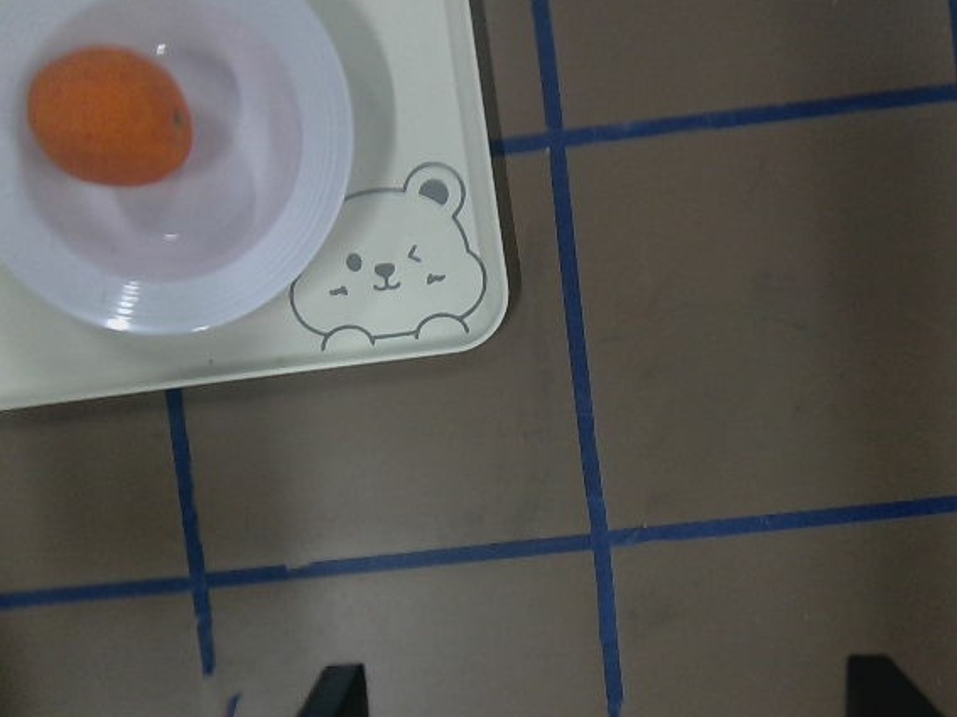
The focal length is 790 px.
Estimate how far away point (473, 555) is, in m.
0.475
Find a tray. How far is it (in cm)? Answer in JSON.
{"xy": [407, 279], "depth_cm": 46.4}
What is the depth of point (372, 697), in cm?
48.0
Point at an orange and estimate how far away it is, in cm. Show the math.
Position in the image: (110, 118)
Edge pixels: (109, 48), (109, 184)
Apparent size = 184 − 48 = 136 px
Real size ≈ 6.9 cm
Distance = focal length × real size / apparent size = 790 × 6.9 / 136 = 40.1 cm
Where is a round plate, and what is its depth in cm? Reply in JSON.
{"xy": [181, 253], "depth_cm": 46.2}
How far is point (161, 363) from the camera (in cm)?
47.0
